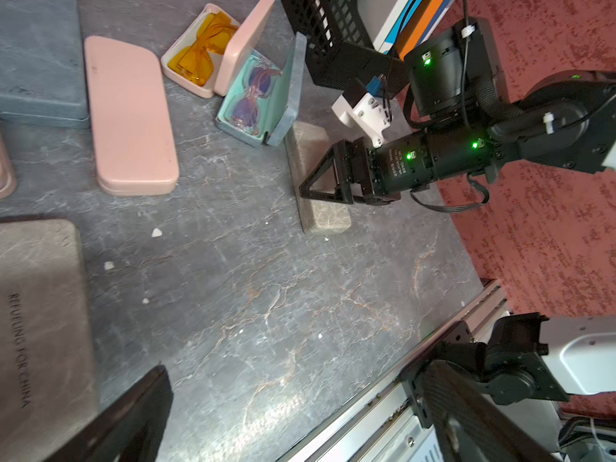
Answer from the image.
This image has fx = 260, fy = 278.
> How long is the pink case @ 128,106 in actual size?
About 0.166 m
> Of the pink case @ 128,106 and the lid @ 244,41, which sits deeper in the scene?
The lid
